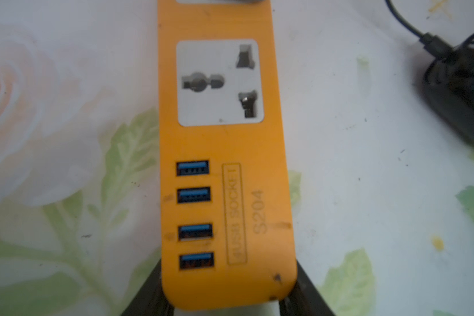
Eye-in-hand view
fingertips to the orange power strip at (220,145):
2.2 in
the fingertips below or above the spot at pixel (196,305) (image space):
above
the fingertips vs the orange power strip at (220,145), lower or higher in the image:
lower
